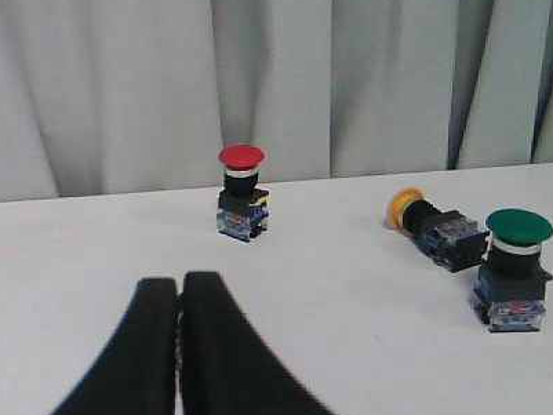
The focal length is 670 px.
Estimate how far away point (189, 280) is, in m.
0.112
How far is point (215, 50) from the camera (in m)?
0.639
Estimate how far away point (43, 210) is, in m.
0.656
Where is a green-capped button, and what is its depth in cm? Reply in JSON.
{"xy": [520, 228], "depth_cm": 42.5}
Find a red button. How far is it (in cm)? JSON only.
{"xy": [242, 156], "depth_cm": 56.1}
